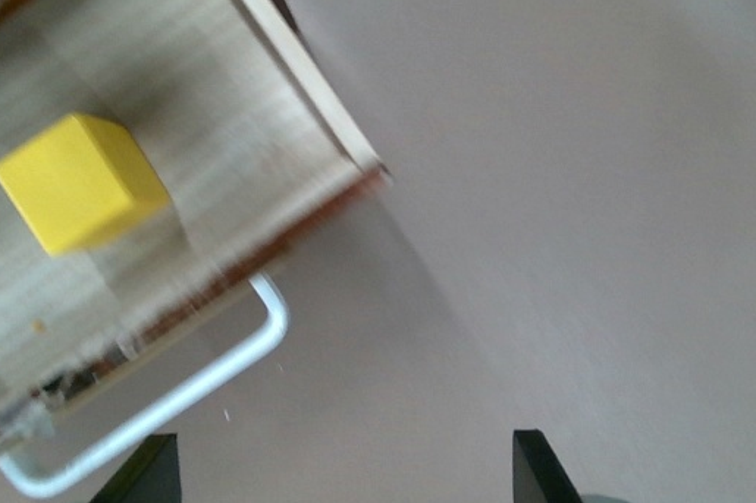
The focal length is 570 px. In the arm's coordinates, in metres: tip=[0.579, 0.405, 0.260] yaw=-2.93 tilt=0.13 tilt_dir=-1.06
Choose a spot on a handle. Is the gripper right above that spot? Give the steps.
Handle: at (22, 471)
Where the gripper would land: (380, 319)
Error right in the image ≈ -0.177 m
Error up in the image ≈ -0.056 m
Image right, in the arm's axes = (cos(yaw), sin(yaw)) = (cos(-2.93), sin(-2.93)) = (-0.978, -0.210)
Image up, in the arm's axes = (-sin(yaw), cos(yaw)) = (0.210, -0.978)
Move = error right × image right + error up × image up = -0.177 × (-0.978, -0.210) + (-0.056) × (0.210, -0.978) = (0.161, 0.092) m
Target = tip + move = (0.579, 0.405) + (0.161, 0.092) = (0.740, 0.497) m
Length of the move = √(0.161² + 0.092²) = 0.185 m
Lined up (within 0.02 m)? 0.185 ≥ 0.02, so no
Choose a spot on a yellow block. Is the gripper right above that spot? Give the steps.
Yellow block: at (81, 182)
Where the gripper would land: (380, 319)
Error right in the image ≈ -0.129 m
Error up in the image ≈ 0.087 m
Image right, in the arm's axes = (cos(yaw), sin(yaw)) = (cos(-2.93), sin(-2.93)) = (-0.978, -0.210)
Image up, in the arm's axes = (-sin(yaw), cos(yaw)) = (0.210, -0.978)
Move = error right × image right + error up × image up = -0.129 × (-0.978, -0.210) + 0.087 × (0.210, -0.978) = (0.144, -0.058) m
Target = tip + move = (0.579, 0.405) + (0.144, -0.058) = (0.723, 0.347) m
Length of the move = √(0.144² + (-0.058)²) = 0.155 m
Lined up (within 0.02 m)? 0.155 ≥ 0.02, so no
